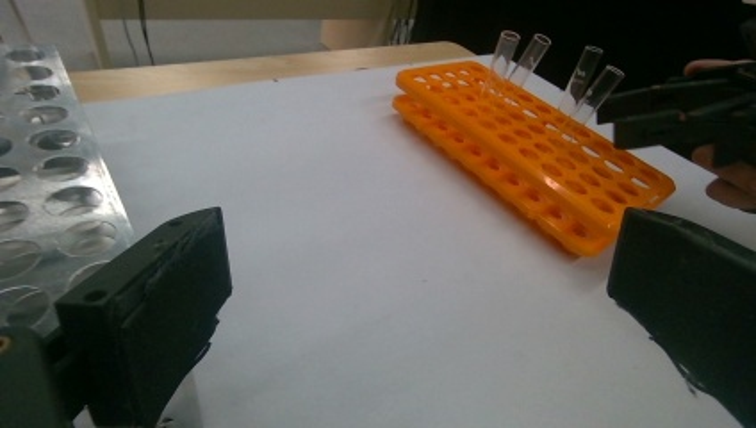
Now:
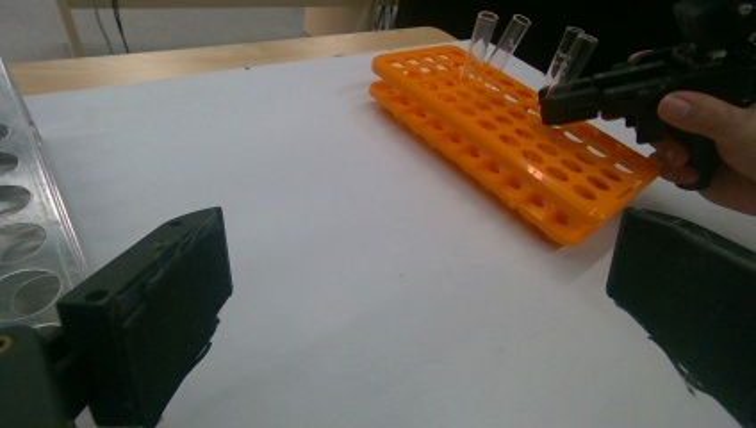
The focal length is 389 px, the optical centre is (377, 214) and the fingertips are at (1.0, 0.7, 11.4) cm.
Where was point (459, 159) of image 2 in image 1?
[479, 171]
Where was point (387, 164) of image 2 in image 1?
[409, 175]
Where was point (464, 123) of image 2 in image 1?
[485, 137]
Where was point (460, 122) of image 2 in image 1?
[481, 135]
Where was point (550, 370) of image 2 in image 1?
[566, 375]
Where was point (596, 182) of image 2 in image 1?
[613, 196]
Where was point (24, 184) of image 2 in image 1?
[95, 186]
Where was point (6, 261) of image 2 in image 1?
[84, 254]
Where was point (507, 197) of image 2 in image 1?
[525, 208]
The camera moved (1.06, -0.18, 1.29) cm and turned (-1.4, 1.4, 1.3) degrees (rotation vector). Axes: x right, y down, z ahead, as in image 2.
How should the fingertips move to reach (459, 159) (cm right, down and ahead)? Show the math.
Match in image 1: (479, 171)
Lens distortion: small
Without the rotation = (479, 171) rotated by (1.4, -1.4, -1.3) degrees = (468, 159)
Disparity in x = 468 − 459 = 9 px, too small to triangulate
Depth by eye ≈ 32.4 cm
Right of the camera = (x − centre x) × depth ÷ focal length = (459 − 377) × 32.4 ÷ 389 = 6.8 cm
Down from the camera = (y − centre y) × depth ÷ focal length = (159 − 214) × 32.4 ÷ 389 = -4.6 cm
Offset = (right, down, depth) − fingertips = (6.8, -4.6, 32.4) − (1.0, 0.7, 11.4) = (5.8, -5.3, 21.0) cm
If I closed now, would that point be between the fingertips? no
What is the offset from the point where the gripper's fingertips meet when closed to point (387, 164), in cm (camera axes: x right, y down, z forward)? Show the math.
Match in image 1: (409, 175)
Lens distortion: small, but the parallax is too slight for a reliable depth
Depth by eye ≈ 32.9 cm
Right of the camera = (x − centre x) × depth ÷ focal length = (387 − 377) × 32.9 ÷ 389 = 0.8 cm
Down from the camera = (y − centre y) × depth ÷ focal length = (164 − 214) × 32.9 ÷ 389 = -4.2 cm
Offset = (right, down, depth) − fingertips = (0.8, -4.2, 32.9) − (1.0, 0.7, 11.4) = (-0.2, -4.9, 21.5) cm
If I closed now, would that point be between the fingertips? no
